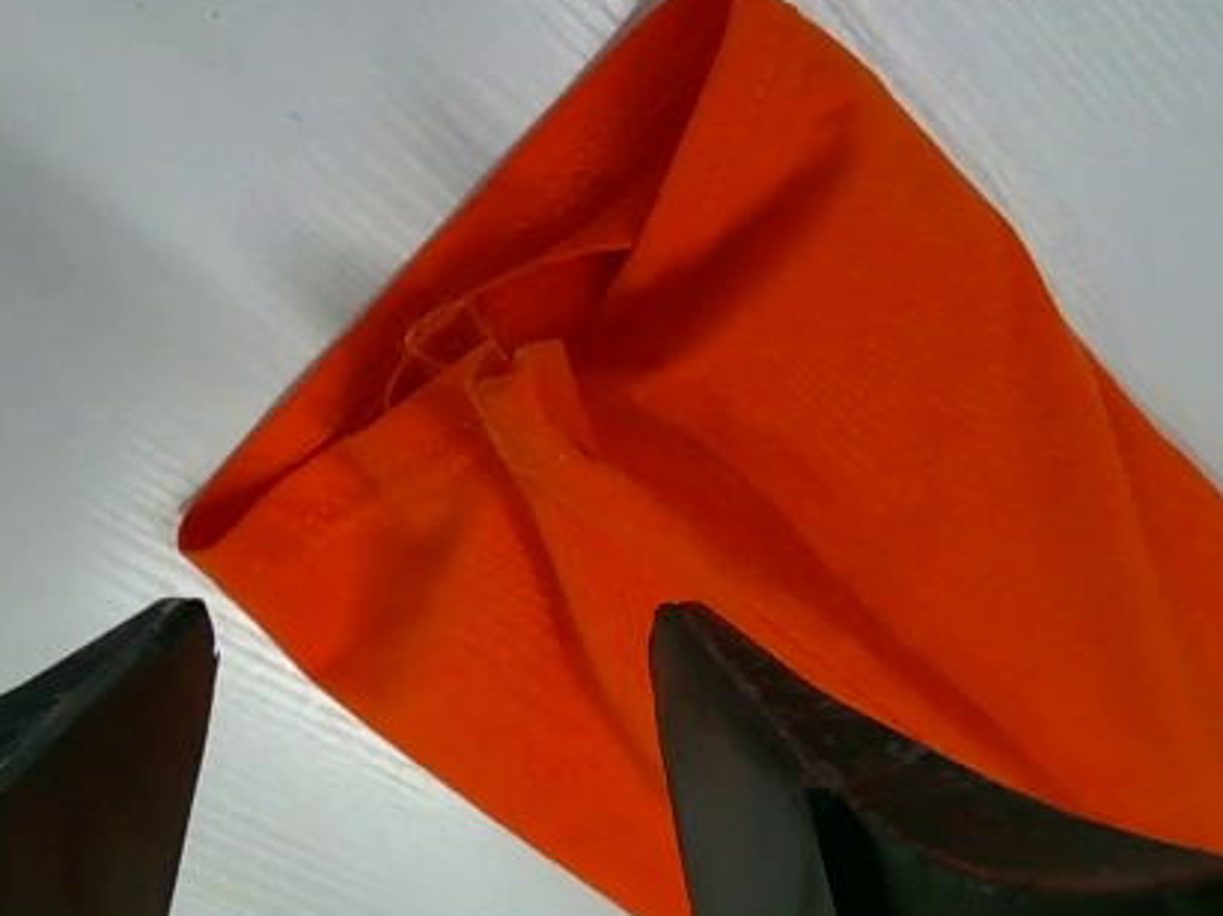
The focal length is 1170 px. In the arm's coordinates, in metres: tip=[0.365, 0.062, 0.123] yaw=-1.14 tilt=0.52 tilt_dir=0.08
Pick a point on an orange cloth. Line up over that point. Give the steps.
Orange cloth: at (733, 358)
Going straight down, the gripper lands at: (345, 375)
Error right in the image ≈ 0.084 m
Error up in the image ≈ 0.001 m
Image right, in the arm's axes = (cos(yaw), sin(yaw)) = (cos(-1.14), sin(-1.14)) = (0.418, -0.909)
Image up, in the arm's axes = (-sin(yaw), cos(yaw)) = (0.909, 0.418)
Move = error right × image right + error up × image up = 0.084 × (0.418, -0.909) + 0.001 × (0.909, 0.418) = (0.036, -0.076) m
Goal = tip + move = (0.365, 0.062) + (0.036, -0.076) = (0.401, -0.014) m
Distance to move = √(0.036² + (-0.076)²) = 0.084 m
Lined up before moving (within 0.02 m)? 0.084 ≥ 0.02, so no
